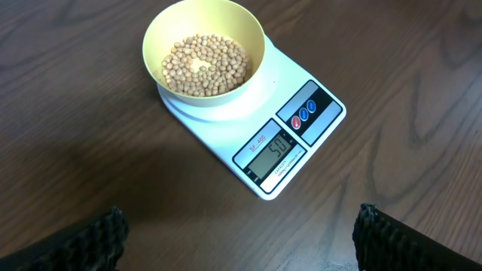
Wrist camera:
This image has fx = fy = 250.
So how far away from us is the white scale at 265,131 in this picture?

~274 mm

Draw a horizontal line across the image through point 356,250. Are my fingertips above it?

yes

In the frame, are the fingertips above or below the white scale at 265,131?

below

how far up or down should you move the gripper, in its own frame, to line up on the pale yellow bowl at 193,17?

71 mm up

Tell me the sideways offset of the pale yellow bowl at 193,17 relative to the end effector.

56 mm left

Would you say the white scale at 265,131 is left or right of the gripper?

right

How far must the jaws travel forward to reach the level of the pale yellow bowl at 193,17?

~233 mm

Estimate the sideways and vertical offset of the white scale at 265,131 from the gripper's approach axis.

26 mm right, then 44 mm down

